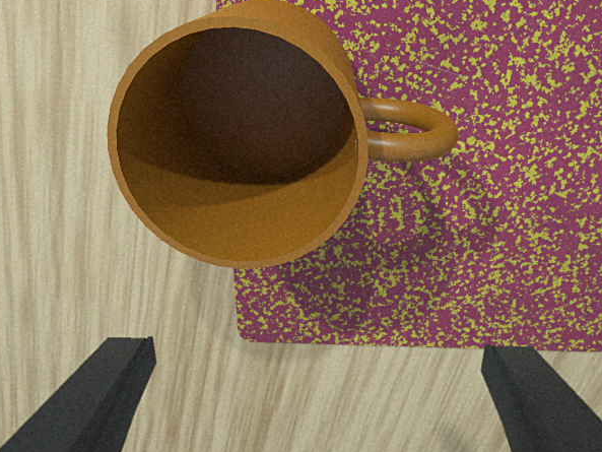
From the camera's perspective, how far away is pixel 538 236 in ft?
0.919

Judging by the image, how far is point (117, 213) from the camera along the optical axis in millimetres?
287

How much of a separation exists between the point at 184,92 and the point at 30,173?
3.84 inches

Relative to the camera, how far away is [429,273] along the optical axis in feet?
0.960

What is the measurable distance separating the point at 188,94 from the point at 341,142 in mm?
77

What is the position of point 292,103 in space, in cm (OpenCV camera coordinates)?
(-0.4, -5.8, 25.1)

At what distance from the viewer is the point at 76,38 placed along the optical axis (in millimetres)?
248

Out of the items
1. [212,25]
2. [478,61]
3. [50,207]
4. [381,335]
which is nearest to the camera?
[212,25]

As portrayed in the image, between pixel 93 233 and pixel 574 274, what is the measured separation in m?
0.261

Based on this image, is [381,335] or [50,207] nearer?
[50,207]

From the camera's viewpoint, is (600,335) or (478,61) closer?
(478,61)

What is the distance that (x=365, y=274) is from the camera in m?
0.295

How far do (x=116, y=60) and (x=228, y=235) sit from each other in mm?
111

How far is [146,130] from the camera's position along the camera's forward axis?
0.659ft

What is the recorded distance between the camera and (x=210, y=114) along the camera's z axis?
0.837 ft

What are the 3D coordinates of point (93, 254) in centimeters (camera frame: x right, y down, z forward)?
(-11.6, 1.6, 29.9)

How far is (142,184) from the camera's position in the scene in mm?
189

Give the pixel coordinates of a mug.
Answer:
[254,135]
